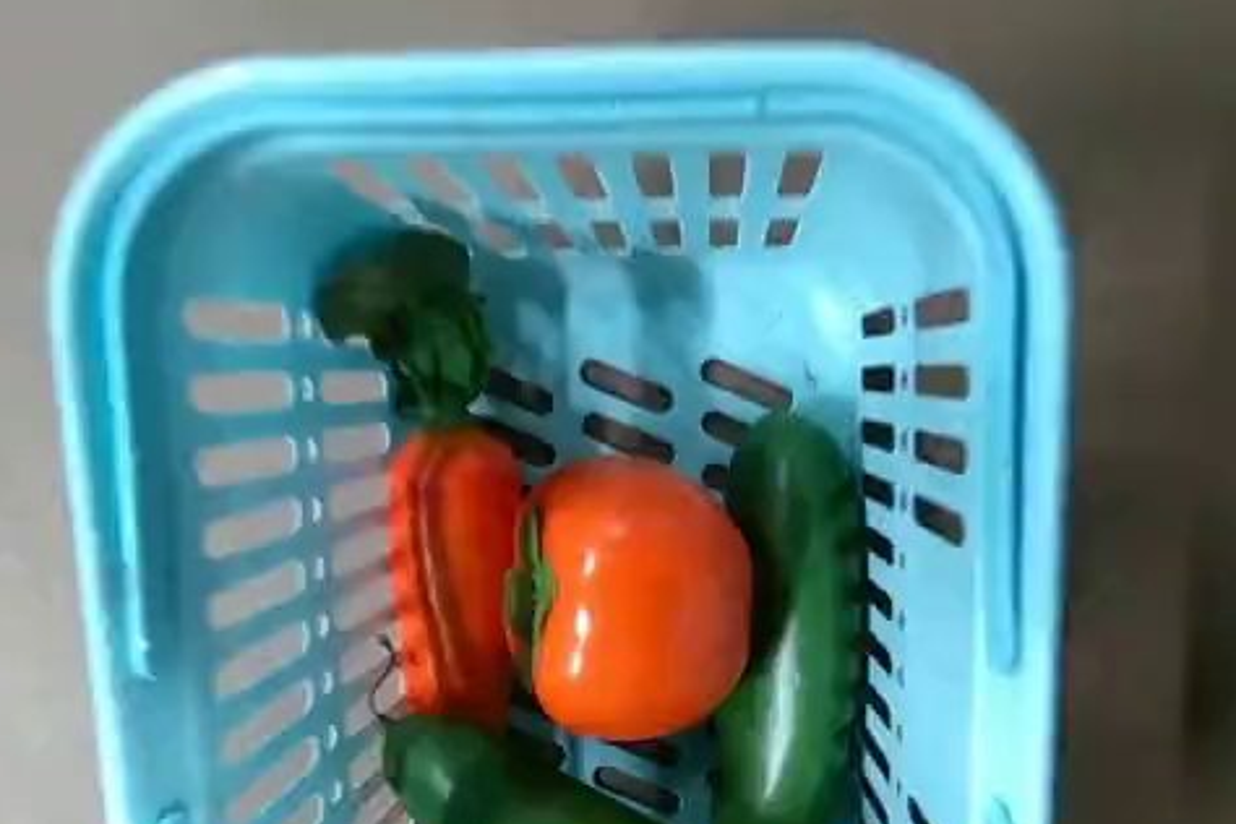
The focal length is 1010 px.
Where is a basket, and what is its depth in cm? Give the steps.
Location: (1013, 426)
Opposite edges: (82, 598), (1057, 598)
Apparent size = 1057 − 82 = 975 px
Actual size ≈ 19.7 cm
Depth = focal length × actual size / apparent size = 1010 × 19.7 / 975 = 20.4 cm
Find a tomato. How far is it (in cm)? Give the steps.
Location: (632, 601)
Opposite edges: (628, 460), (628, 739)
Apparent size = 739 − 460 = 279 px
Actual size ≈ 8.0 cm
Depth = focal length × actual size / apparent size = 1010 × 8.0 / 279 = 29.0 cm
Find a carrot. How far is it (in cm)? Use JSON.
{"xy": [452, 580], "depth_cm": 31.6}
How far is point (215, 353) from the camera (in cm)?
23.6
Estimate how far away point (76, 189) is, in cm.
19.3
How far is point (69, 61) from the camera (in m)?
0.332
